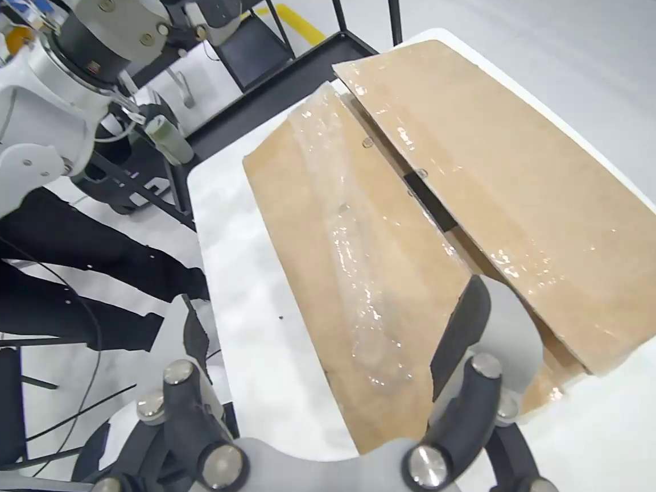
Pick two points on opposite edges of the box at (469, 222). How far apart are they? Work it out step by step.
Physical size: about 24.6 cm
Edges: (294, 294), (604, 168)
Apparent size = sqrt((604 - 294)^2 + (294 - 168)^2) = 335 px
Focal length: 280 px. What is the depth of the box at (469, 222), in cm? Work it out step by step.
Depth = focal length * physical size / apparent size = 280 * 24.6 / 335 = 20.6 cm
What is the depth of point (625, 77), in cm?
100.4
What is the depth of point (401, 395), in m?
0.172
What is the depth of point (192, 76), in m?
1.603
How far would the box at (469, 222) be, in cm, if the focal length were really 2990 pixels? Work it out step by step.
Depth = focal length * physical size / apparent size = 2990 * 24.6 / 335 = 219.6 cm
